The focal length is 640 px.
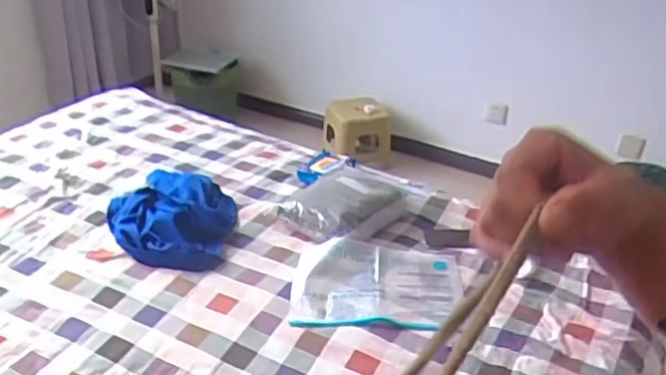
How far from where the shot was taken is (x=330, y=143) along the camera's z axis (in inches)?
100.53

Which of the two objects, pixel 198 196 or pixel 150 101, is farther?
pixel 150 101

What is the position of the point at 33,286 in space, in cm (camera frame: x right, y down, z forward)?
(-56.0, 18.5, 117.9)

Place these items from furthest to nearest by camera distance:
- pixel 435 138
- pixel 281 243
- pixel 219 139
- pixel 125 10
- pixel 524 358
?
pixel 435 138 → pixel 125 10 → pixel 219 139 → pixel 281 243 → pixel 524 358

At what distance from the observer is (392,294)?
1.241m

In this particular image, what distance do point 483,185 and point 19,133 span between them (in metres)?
1.634

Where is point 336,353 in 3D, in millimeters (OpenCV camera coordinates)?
(6, 288, 1103)

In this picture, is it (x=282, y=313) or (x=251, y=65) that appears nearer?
(x=282, y=313)

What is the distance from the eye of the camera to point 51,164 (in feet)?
4.916

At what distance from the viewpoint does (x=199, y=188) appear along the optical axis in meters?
1.381

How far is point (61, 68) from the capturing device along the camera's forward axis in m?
2.353

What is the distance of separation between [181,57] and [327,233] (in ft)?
5.679

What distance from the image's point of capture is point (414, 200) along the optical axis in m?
1.461

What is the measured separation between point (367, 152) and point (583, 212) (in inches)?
93.38

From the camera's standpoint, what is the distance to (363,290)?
1.222m

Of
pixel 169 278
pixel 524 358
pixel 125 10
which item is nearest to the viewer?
pixel 524 358

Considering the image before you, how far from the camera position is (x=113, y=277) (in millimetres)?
1214

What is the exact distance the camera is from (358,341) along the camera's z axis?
1.124 metres

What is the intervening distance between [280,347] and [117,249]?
401 mm

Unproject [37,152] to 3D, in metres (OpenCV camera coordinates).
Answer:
(-0.716, -0.084, 1.529)

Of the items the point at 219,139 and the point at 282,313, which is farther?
the point at 219,139

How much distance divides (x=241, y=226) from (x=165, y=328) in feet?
1.066

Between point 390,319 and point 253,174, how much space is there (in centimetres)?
54.5
